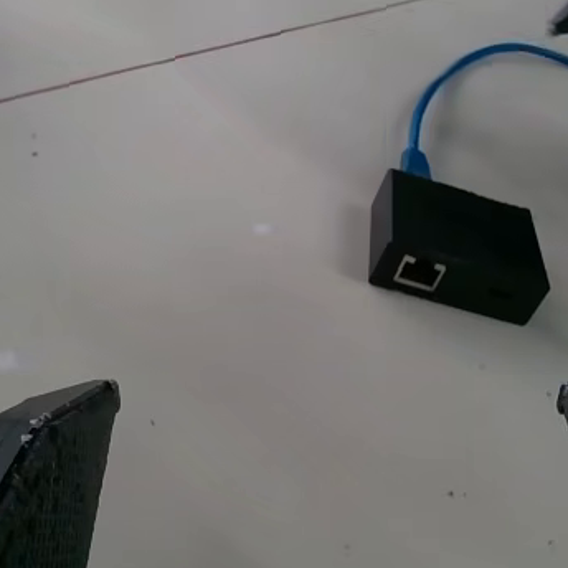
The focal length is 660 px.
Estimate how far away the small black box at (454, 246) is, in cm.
21.3
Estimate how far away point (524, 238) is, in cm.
21.9
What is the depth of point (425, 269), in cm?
20.4
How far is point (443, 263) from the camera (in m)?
0.20
